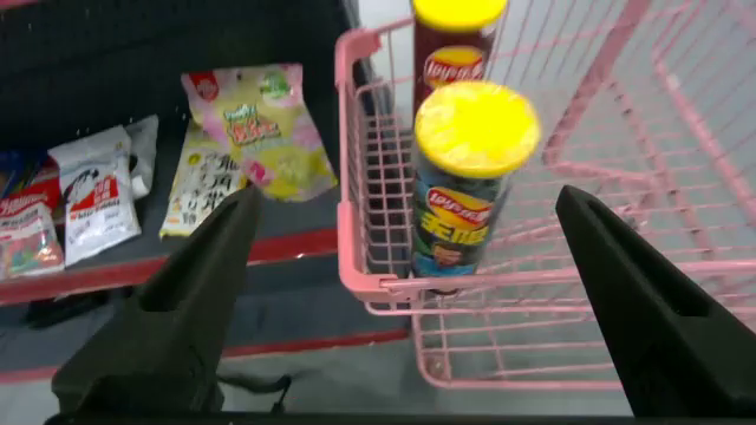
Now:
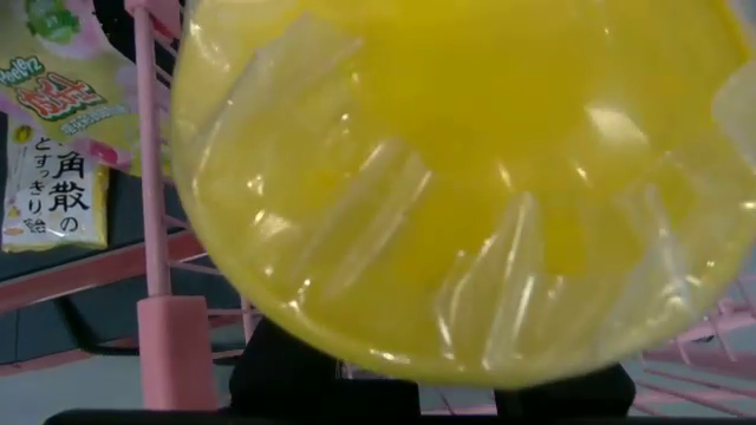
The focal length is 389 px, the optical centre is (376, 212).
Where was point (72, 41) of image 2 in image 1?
[281, 99]
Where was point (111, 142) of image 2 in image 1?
[266, 163]
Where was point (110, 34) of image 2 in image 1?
[304, 97]
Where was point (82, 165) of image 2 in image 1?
[229, 182]
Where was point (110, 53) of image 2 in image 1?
[299, 107]
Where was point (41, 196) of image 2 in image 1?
[198, 199]
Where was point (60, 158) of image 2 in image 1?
[215, 176]
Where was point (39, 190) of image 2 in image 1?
[197, 195]
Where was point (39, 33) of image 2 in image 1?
[264, 92]
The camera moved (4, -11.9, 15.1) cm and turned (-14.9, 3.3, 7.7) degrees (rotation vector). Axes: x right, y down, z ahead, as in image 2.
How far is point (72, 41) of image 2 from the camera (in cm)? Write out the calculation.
In image 1: (281, 99)
Lens distortion: small
Corrected for the turn = (281, 99) rotated by (14.9, -3.3, -7.7) degrees = (220, -8)
Disparity in x = 220 - 72 = 148 px
Pixels from centre = 220 - 376 = -156 px
Depth = (focal length × move right - pixels from centre × move ahead) / disparity = (389 × 4 - (-156) × 15.1) / 148 = (1556 - (-2355.6)) / 148 = 3911.6 / 148 = 26.4 cm
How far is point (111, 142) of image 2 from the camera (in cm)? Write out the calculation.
In image 1: (266, 163)
Lens distortion: small
Corrected for the turn = (266, 163) rotated by (14.9, -3.3, -7.7) degrees = (220, 71)
Disparity in x = 220 - 111 = 109 px
Pixels from centre = 220 - 376 = -156 px
Depth = (focal length × move right - pixels from centre × move ahead) / disparity = (389 × 4 - (-156) × 15.1) / 109 = (1556 - (-2355.6)) / 109 = 3911.6 / 109 = 35.9 cm
